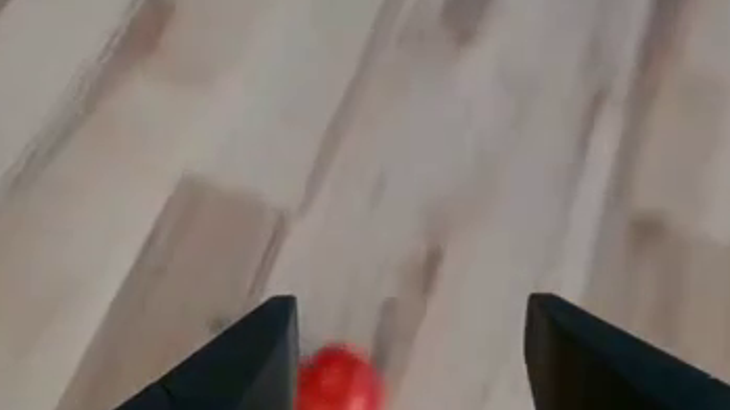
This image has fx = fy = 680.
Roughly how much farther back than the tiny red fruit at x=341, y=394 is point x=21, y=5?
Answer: about 6.2 cm
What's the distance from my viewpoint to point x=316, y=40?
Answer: about 25.6 cm
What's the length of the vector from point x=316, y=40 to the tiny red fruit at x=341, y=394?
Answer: about 13.5 cm
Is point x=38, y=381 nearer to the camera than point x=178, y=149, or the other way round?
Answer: point x=38, y=381
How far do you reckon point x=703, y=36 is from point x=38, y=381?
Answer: about 27.1 cm
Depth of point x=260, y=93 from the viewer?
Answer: about 24.4 cm
